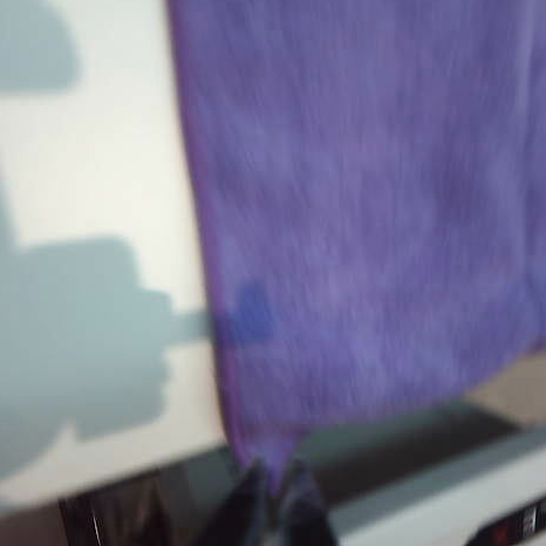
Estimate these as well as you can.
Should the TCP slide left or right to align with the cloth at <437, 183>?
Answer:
Right
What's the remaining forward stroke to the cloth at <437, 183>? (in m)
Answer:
~0.144m
